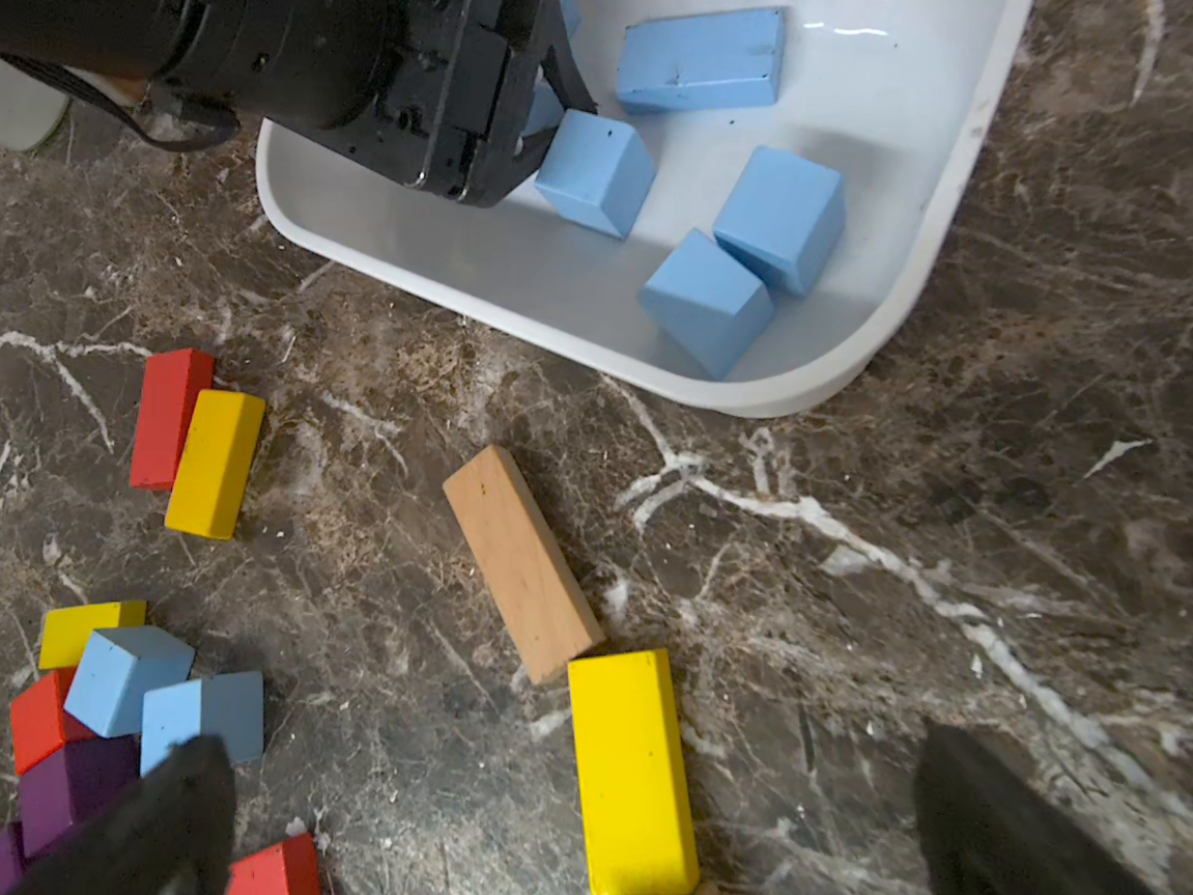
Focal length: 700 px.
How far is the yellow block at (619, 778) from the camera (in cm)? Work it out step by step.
Physical span: about 3.2 cm
Endpoints: (579, 784), (683, 770)
Apparent span = sqrt((683 - 579)^2 + (784 - 770)^2) = 105 px
Distance from the camera = focal length * physical span / apparent span = 700 * 3.2 / 105 = 21.3 cm
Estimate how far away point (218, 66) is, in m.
0.17
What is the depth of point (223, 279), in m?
0.36
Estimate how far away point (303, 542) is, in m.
0.29
